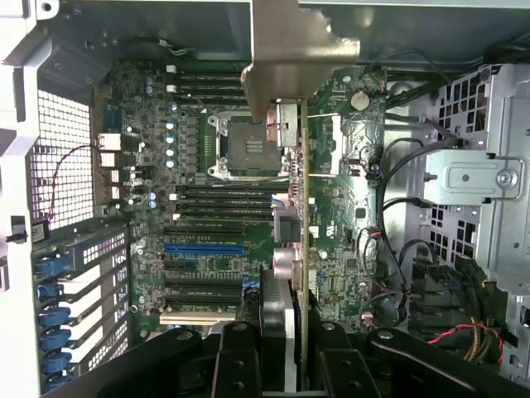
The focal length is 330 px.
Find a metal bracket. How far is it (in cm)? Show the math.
Position in the image: (460, 177)
Endpoints: (424, 177), (520, 177)
Size in pixels = 520 - 424 = 96 px
Physical size ≈ 8.4 cm
Distance from the camera = focal length × physical size / size in pixels = 330 × 8.4 / 96 = 28.9 cm
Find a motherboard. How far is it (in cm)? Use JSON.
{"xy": [201, 186], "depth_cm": 36.3}
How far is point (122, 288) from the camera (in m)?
0.359
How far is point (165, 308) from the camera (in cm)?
37.9
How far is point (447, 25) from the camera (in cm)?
24.0
